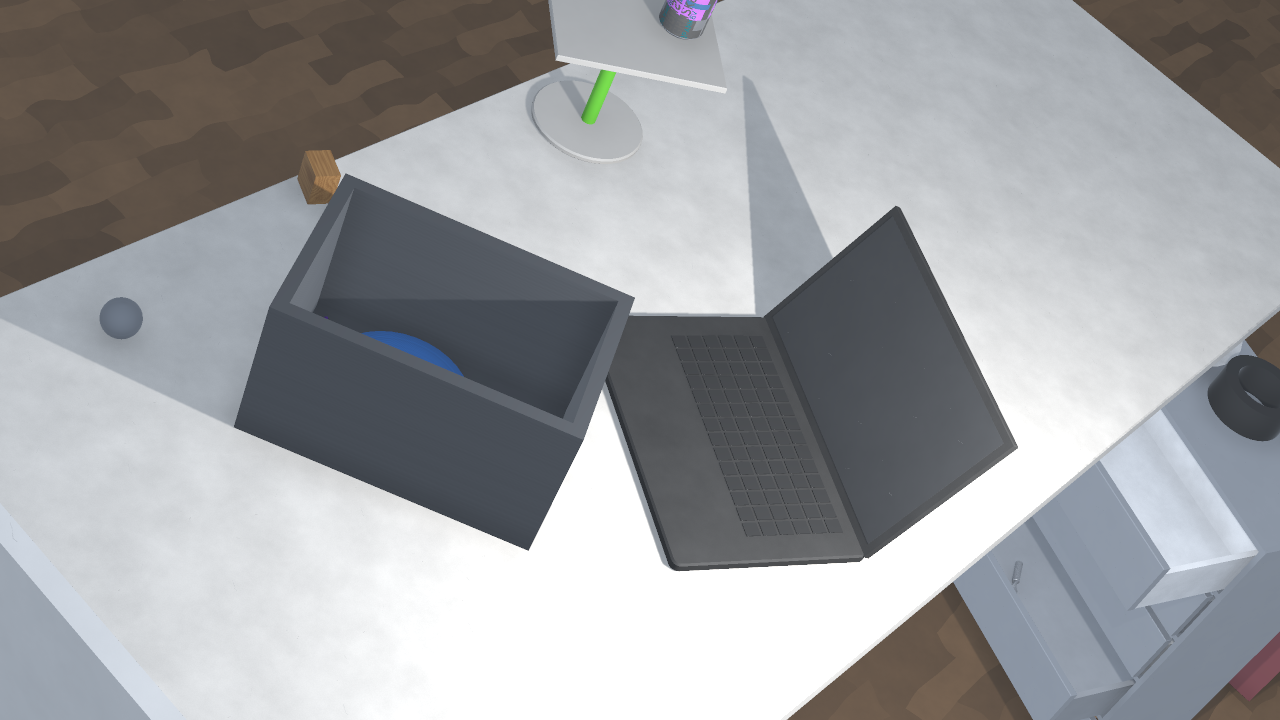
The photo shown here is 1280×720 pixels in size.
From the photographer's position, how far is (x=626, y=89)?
2.374 metres

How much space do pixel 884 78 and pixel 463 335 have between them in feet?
2.853

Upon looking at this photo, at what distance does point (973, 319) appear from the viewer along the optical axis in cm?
230.5

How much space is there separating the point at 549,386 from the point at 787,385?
0.285 metres

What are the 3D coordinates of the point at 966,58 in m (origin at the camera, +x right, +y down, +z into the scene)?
(0.445, -0.411, 2.671)

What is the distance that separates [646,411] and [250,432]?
16.20 inches

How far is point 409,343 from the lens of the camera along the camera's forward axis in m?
1.945

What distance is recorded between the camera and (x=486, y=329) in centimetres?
193.6

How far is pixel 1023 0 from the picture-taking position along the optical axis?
2.821 metres

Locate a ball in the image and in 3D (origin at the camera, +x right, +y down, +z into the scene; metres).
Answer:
(121,318), at (-0.485, -0.039, 1.831)

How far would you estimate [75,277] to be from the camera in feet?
6.202

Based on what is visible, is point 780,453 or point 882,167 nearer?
point 780,453

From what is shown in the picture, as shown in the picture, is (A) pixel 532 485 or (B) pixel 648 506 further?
(B) pixel 648 506

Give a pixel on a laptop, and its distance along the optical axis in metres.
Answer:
(807,414), 2.084 metres

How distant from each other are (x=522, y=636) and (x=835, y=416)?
45.5 cm

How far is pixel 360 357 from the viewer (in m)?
1.733

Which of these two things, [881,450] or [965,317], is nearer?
[881,450]

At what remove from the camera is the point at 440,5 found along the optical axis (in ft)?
11.704

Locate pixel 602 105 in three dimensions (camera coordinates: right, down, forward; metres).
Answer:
(-0.045, -0.302, 2.325)
